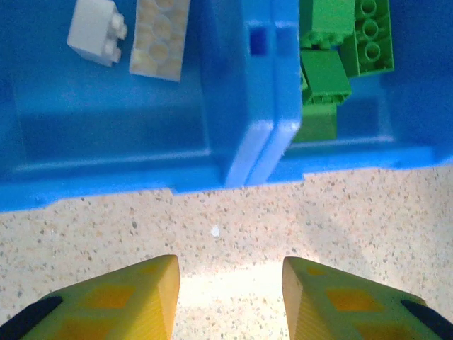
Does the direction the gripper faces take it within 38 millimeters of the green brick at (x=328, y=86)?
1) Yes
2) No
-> 2
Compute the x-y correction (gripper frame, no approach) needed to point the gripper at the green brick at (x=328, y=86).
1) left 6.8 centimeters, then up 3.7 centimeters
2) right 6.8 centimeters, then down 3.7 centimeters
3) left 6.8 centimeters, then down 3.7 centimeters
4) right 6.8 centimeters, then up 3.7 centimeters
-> 4
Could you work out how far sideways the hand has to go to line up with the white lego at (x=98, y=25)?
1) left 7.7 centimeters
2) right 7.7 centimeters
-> 1
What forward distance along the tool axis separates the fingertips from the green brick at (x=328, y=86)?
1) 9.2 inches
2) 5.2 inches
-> 2
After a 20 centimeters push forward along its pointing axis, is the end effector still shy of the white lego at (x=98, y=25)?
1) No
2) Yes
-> 1
